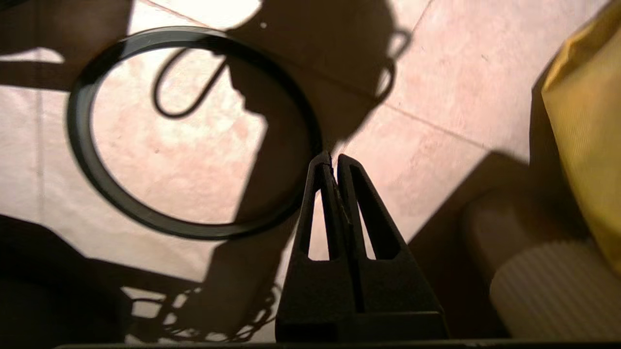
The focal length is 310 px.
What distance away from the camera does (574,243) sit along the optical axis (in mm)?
342

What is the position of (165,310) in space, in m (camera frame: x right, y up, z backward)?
(-0.242, -0.232, -0.522)

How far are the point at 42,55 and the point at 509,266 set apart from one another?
52.0cm

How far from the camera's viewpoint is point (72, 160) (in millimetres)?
338

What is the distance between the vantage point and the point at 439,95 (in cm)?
33.7

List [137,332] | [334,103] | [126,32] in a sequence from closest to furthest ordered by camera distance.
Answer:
[126,32] → [334,103] → [137,332]

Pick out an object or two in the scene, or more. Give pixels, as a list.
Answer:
- thin grey hoop (97, 169)

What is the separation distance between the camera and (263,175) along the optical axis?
0.375 m

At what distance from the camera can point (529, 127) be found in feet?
1.233

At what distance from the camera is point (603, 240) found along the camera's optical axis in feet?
1.041

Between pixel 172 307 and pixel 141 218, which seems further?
pixel 172 307

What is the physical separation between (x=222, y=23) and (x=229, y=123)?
0.097 meters

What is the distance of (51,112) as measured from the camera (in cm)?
30.5

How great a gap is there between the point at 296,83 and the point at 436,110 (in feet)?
0.524

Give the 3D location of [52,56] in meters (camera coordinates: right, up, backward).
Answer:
(-0.229, 0.104, -0.278)

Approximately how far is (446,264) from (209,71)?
1.557ft

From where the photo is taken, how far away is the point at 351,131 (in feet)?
1.154

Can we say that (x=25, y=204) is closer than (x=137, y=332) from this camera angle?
Yes
